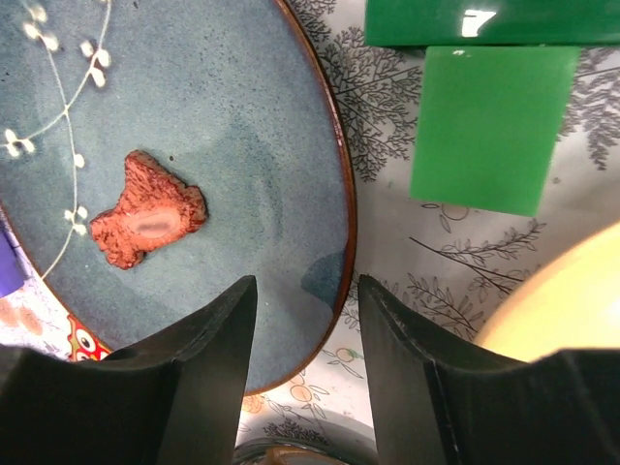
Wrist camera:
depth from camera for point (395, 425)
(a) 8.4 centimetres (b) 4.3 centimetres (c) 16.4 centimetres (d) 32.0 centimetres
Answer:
(a)
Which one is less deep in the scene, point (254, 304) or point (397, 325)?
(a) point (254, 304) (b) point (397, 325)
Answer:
(b)
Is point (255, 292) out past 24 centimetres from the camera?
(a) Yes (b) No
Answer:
(b)
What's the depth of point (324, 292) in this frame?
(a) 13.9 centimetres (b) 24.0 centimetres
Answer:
(a)
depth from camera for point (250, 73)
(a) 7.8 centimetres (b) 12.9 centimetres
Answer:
(b)
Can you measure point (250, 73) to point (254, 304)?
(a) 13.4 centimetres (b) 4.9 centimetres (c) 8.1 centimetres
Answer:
(c)
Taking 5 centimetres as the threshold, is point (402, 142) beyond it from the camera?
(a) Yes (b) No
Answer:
(a)
